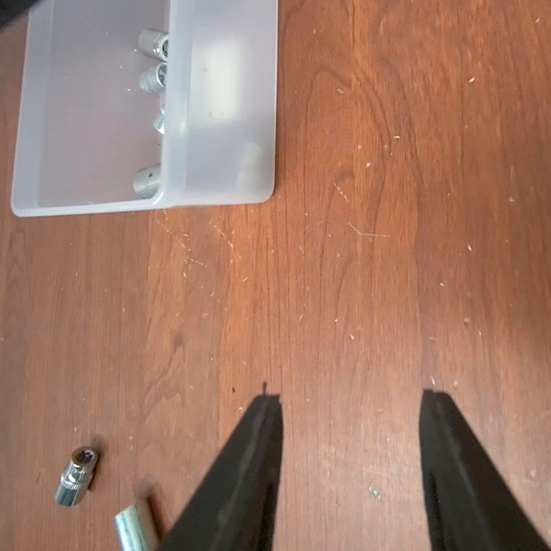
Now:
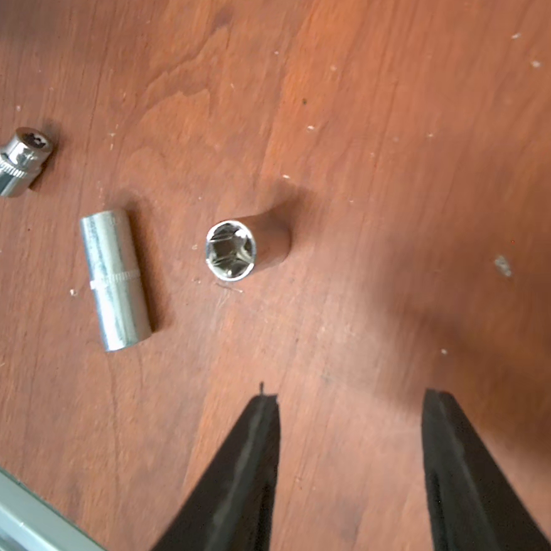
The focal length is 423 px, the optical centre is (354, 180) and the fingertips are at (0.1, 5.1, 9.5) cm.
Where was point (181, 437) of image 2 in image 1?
out of view
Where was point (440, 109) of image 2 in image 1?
[309, 379]
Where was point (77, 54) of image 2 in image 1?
[103, 382]
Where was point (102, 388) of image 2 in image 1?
out of view
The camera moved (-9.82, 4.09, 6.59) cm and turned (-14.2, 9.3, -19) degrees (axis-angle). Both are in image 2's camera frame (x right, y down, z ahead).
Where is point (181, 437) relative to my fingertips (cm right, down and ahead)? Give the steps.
In image 1: out of view, so can't triangulate
Estimated depth ≈ 16.1 cm
Right of the camera ≈ -6.6 cm
Down from the camera ≈ 9.1 cm
From the fingertips = (right, down, depth) − fingertips = (-6.6, 9.1, 16.1) − (0.1, 5.1, 9.5) = (-6.7, 4.0, 6.6) cm
Between the fingers? no
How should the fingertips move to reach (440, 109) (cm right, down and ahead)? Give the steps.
In image 1: (309, 379)
Lens distortion: small
Corrected for the turn = (309, 379) rotated by (14.2, -9.3, 19) degrees = (200, 234)
Parallax in x = 200 − 440 = -240 px
Pixels from centre = 200 − 354 = -154 px
Depth = (focal length × move right − pixels from centre × move ahead) ÷ parallax = (423 × (-9.82) − (-154) × 6.59) ÷ (-240) = (-4153.86 − (-1014.86)) ÷ (-240) = -3139 ÷ (-240) = 13.1 cm
Right of the camera = (x − centre x) × depth ÷ focal length = (440 − 354) × 13.1 ÷ 423 = 2.7 cm
Down from the camera = (y − centre y) × depth ÷ focal length = (109 − 180) × 13.1 ÷ 423 = -2.2 cm
From the fingertips = (right, down, depth) − fingertips = (2.7, -2.2, 13.1) − (0.1, 5.1, 9.5) = (2.6, -7.3, 3.6) cm
Between the fingers? no
